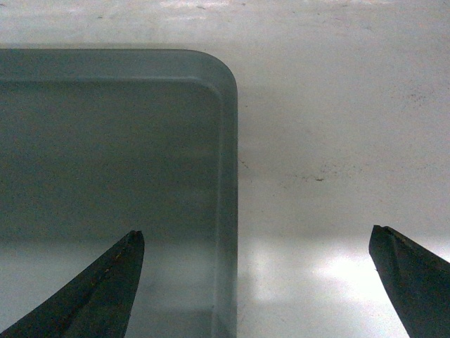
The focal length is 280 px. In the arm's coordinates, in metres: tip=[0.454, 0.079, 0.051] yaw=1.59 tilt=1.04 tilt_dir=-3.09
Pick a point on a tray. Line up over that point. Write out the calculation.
Tray: at (119, 139)
Spot straight below the gripper: (253, 256)
Error right in the image: about -0.075 m
Error up in the image: about 0.064 m
Image right, in the arm's axes = (cos(yaw), sin(yaw)) = (cos(1.59), sin(1.59)) = (-0.019, 1.000)
Image up, in the arm's axes = (-sin(yaw), cos(yaw)) = (-1.000, -0.019)
Move = error right * image right + error up * image up = -0.075 * (-0.019, 1.000) + 0.064 * (-1.000, -0.019) = (-0.063, -0.076) m
New position = tip + move = (0.454, 0.079) + (-0.063, -0.076) = (0.391, 0.003) m
Length of the move = sqrt((-0.063)^2 + (-0.076)^2) = 0.099 m
Lined up before moving (within 0.02 m)? 0.099 >= 0.02, so no
